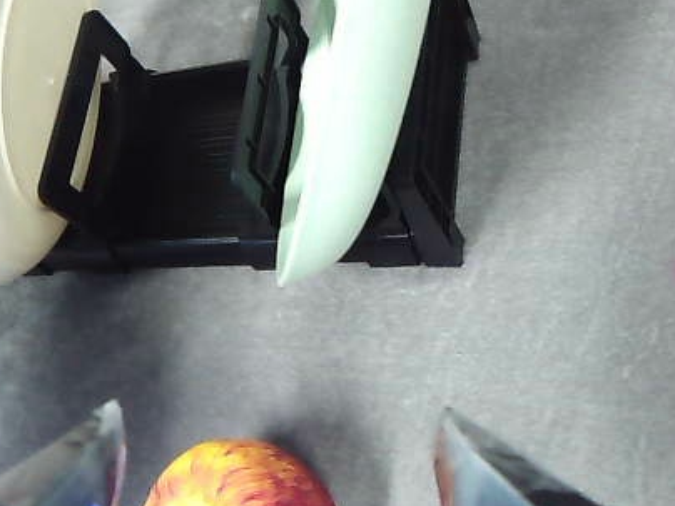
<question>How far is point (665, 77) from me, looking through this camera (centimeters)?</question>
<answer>33.0 cm</answer>
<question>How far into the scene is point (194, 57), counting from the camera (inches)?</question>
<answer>17.4 in</answer>
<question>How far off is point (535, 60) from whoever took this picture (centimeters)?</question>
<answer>35.6 cm</answer>
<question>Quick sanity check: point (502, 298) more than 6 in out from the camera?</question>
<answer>Yes</answer>
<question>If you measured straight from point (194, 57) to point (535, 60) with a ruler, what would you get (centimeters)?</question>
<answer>19.5 cm</answer>
